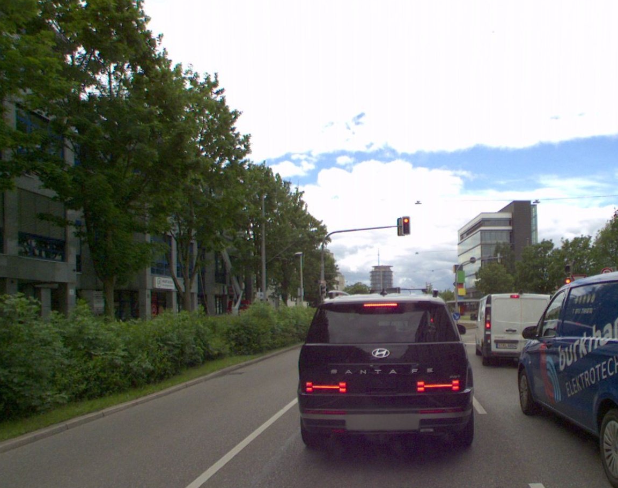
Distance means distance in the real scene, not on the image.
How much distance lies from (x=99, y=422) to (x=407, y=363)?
18.7 ft

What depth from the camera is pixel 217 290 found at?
45.8 m

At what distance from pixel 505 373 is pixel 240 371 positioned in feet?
24.3

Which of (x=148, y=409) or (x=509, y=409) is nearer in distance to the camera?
(x=509, y=409)

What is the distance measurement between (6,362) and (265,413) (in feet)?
12.1

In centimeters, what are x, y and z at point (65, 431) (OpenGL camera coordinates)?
(-339, -268, -787)

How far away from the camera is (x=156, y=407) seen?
372 inches

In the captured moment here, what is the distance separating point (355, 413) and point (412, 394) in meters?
0.57

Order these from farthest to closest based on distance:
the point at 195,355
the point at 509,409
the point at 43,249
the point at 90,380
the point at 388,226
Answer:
the point at 388,226 → the point at 43,249 → the point at 195,355 → the point at 90,380 → the point at 509,409

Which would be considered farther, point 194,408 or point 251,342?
point 251,342

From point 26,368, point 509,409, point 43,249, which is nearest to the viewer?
point 509,409

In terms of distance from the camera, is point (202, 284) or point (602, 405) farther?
point (202, 284)

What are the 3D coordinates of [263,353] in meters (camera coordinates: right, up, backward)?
(-1.54, -4.00, -19.36)

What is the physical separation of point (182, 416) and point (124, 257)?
1391 centimetres

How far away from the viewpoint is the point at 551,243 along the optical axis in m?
61.7

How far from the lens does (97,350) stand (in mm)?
10415

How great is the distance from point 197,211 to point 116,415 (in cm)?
2577

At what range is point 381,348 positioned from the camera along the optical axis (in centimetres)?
484

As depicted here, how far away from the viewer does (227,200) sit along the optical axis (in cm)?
2819

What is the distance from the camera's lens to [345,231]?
29355 mm

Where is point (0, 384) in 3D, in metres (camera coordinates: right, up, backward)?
(-4.17, -1.97, -7.88)

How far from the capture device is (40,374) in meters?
8.56

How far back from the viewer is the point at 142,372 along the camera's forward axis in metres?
10.9
